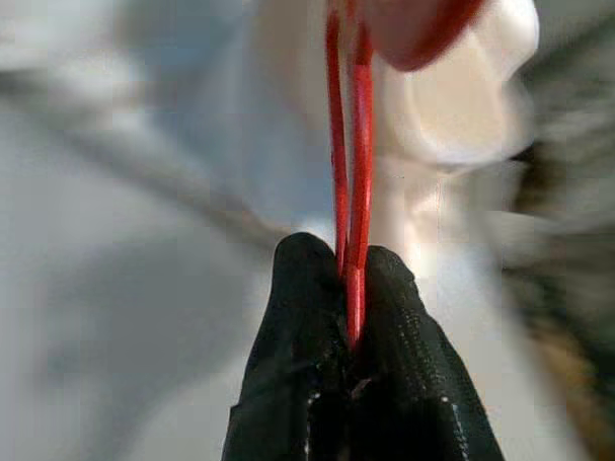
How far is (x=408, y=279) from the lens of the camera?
7.6 centimetres

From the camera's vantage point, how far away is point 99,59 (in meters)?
0.174

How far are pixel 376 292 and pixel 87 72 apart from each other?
0.536ft

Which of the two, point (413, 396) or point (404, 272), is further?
point (404, 272)

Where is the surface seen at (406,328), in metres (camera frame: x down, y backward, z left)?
(0.015, -0.064, -0.015)

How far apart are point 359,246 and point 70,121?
0.500ft

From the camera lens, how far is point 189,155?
193 mm

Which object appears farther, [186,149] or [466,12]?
[186,149]

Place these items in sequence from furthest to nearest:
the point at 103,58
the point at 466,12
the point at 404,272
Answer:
1. the point at 103,58
2. the point at 404,272
3. the point at 466,12

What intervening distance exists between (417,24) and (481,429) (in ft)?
0.186

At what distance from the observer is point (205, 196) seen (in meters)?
0.204

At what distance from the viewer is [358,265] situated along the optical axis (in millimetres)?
73

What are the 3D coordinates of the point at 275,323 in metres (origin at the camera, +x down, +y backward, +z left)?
(0.015, -0.065, 0.005)

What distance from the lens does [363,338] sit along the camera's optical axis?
6.7 centimetres

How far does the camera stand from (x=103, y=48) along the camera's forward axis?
175mm

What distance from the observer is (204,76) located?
20.0 centimetres

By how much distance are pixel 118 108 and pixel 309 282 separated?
145 mm

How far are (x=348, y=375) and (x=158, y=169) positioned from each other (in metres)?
0.151

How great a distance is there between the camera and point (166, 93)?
7.54 inches

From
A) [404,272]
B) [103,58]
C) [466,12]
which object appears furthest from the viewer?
[103,58]

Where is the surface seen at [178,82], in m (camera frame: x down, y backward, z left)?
(-0.071, -0.194, 0.062)

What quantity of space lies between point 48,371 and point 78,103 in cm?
10.7

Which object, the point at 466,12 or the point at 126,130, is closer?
the point at 466,12
